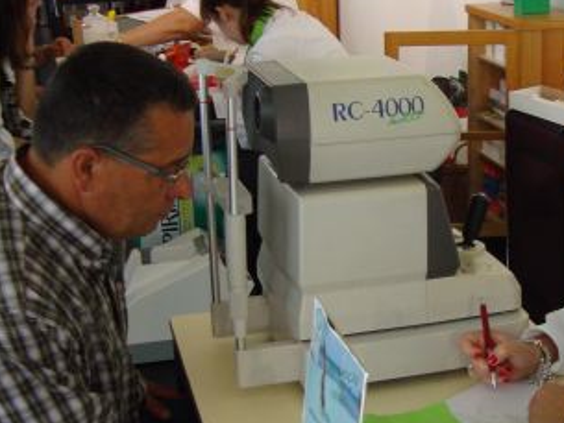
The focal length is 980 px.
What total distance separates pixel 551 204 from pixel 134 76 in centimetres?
164

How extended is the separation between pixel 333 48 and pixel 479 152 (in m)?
0.61

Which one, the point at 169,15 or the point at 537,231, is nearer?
the point at 537,231

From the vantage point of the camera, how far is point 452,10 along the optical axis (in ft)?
13.4

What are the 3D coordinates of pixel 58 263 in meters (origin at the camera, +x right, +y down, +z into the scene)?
(-0.28, 0.07, 1.30)

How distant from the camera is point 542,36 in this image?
2.96m

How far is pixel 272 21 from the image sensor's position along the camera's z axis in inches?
132

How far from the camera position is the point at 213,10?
3.38 metres

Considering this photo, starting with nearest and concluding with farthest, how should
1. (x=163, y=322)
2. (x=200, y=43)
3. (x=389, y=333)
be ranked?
1. (x=389, y=333)
2. (x=163, y=322)
3. (x=200, y=43)

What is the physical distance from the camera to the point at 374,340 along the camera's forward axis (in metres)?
1.41

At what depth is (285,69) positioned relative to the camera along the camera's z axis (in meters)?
1.44

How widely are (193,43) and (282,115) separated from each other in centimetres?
274

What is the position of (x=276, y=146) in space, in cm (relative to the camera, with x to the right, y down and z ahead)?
(-1, -9, 134)

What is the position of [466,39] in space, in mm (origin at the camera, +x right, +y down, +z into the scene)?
(579, -540, 3030)

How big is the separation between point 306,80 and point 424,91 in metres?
0.17

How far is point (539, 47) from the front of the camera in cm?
296

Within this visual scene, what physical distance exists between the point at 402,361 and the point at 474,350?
0.11 metres

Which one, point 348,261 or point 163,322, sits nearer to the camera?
point 348,261

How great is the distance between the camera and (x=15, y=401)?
1.21 meters

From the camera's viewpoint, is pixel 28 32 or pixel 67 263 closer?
pixel 67 263

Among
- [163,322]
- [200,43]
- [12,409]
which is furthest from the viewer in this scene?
[200,43]

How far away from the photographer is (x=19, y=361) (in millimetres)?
1209

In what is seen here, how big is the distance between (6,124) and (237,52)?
2.98 ft
